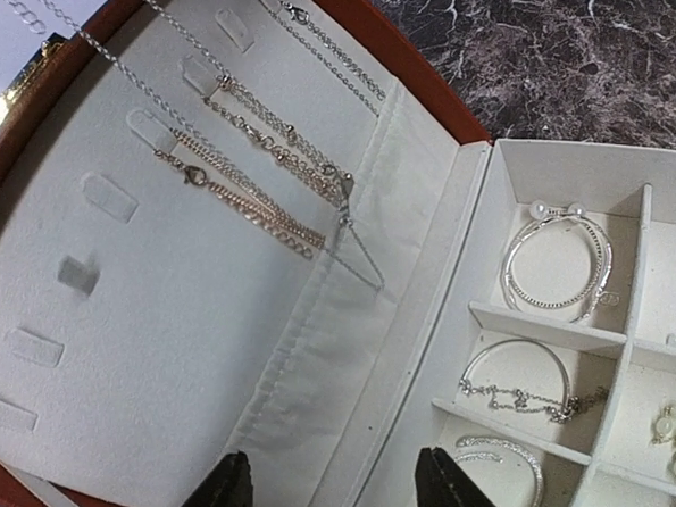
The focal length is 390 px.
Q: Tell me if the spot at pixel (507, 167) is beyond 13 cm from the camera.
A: Yes
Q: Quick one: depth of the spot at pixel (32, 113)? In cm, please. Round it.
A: 8 cm
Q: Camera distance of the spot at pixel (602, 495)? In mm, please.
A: 126 mm
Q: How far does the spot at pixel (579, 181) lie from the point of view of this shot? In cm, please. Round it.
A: 18 cm
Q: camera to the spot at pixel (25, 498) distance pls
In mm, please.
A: 76 mm
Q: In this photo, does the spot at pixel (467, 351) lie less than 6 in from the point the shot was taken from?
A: No
